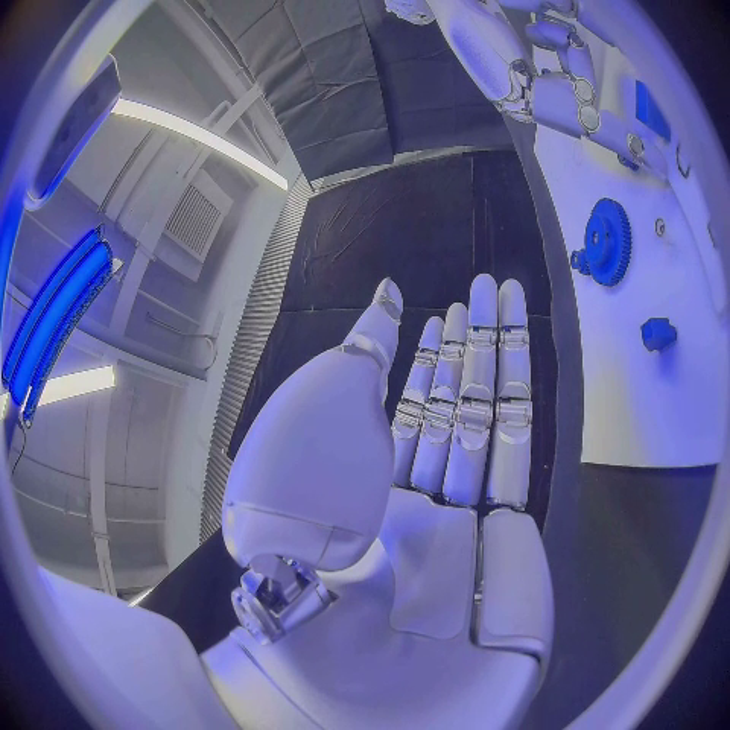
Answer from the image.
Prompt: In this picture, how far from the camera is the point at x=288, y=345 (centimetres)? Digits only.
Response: 104.1

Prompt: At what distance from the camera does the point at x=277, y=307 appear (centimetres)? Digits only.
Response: 127.0

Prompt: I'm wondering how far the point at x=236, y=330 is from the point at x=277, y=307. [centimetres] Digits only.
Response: 50.6

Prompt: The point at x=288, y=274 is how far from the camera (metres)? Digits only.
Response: 1.194

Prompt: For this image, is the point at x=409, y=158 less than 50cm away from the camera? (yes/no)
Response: No.

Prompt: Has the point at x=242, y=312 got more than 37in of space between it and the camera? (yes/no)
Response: Yes.

